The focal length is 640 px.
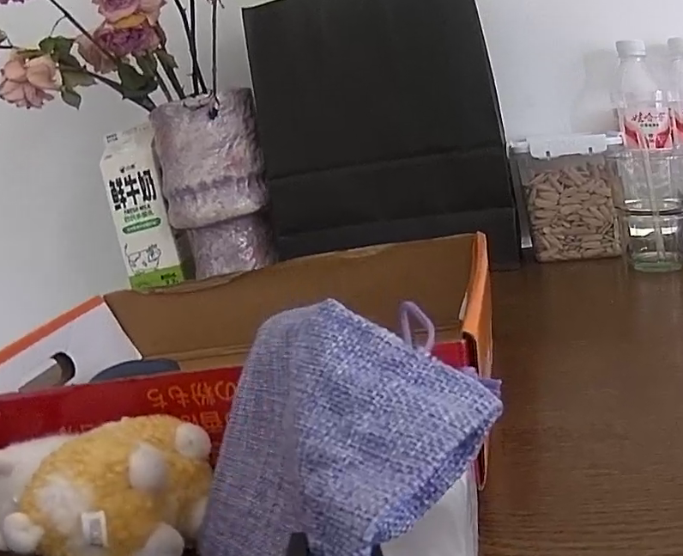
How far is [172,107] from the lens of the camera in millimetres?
701

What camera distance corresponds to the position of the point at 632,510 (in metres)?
0.23

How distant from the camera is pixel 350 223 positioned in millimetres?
691

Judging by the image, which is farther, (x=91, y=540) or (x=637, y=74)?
(x=637, y=74)

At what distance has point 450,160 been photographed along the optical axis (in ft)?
2.10

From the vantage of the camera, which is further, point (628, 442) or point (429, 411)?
point (628, 442)

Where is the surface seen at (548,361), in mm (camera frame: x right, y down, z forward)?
(135, 51, 400)

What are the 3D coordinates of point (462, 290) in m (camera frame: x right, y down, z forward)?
(0.091, 0.008, 0.477)

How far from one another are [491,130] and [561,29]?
0.19 m

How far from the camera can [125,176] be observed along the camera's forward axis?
77.1cm

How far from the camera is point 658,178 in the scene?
589mm

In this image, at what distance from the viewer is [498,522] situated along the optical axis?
0.24 meters

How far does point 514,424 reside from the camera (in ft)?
1.07

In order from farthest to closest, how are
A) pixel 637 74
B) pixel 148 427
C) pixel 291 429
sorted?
pixel 637 74
pixel 148 427
pixel 291 429

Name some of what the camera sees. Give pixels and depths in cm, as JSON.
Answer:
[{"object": "black paper bag", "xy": [376, 121], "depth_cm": 66.0}, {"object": "jar", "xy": [572, 209], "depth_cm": 62.4}, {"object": "purple knitted pouch", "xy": [349, 431], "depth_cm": 13.0}]

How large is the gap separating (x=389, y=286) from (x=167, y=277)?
0.40 m

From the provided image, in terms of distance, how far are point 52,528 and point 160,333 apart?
0.36 metres

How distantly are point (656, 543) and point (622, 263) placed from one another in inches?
17.35
